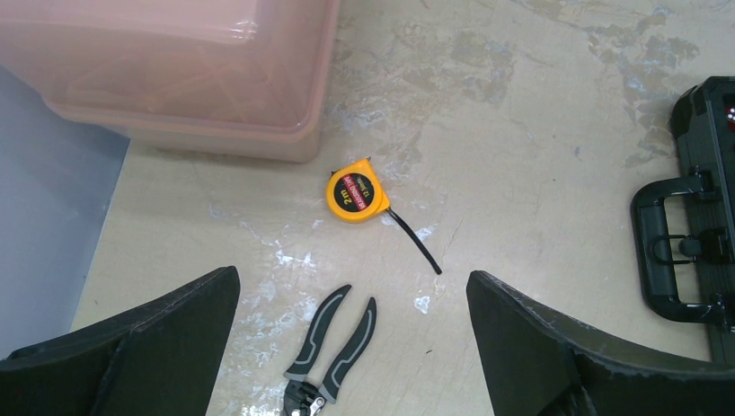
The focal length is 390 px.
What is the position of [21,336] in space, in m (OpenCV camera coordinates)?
(-0.320, 0.119, 0.357)

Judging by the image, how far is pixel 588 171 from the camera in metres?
0.41

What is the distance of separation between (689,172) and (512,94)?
0.19 metres

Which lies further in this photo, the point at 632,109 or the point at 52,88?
the point at 632,109

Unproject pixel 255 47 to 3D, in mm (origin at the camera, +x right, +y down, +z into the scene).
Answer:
(-64, -91, 221)

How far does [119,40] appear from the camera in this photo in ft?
0.74

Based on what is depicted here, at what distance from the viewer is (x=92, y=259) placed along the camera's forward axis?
407mm

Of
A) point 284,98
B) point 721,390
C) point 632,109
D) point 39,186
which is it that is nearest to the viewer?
point 721,390

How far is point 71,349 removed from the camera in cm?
7.3

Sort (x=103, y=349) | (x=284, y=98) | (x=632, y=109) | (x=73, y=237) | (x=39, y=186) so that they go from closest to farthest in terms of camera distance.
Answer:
(x=103, y=349)
(x=284, y=98)
(x=39, y=186)
(x=73, y=237)
(x=632, y=109)

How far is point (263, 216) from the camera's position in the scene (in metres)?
0.41

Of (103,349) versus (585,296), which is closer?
(103,349)

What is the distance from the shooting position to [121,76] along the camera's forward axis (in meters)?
0.26

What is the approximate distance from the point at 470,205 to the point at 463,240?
0.125ft

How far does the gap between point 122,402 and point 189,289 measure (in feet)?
0.13

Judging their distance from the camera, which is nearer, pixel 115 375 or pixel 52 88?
pixel 115 375

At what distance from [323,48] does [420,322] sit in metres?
0.27

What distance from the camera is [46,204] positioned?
0.37 metres

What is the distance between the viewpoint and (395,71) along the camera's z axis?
43.5 cm

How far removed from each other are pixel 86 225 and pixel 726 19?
2.482 feet

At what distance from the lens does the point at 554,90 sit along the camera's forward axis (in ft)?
1.41

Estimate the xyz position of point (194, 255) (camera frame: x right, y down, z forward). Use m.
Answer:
(-0.178, 0.049, 0.398)

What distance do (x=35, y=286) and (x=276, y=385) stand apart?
247mm
